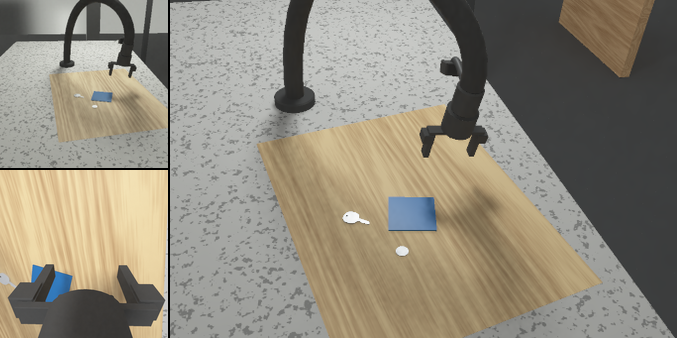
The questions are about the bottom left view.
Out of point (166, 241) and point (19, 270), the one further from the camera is point (19, 270).
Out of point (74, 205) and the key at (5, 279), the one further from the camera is the key at (5, 279).
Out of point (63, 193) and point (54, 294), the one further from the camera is point (54, 294).
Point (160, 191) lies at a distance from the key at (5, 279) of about 33.1 centimetres.
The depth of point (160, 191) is 15.6 centimetres.
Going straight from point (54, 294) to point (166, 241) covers 23.1 centimetres.
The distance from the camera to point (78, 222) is 18.8 centimetres.
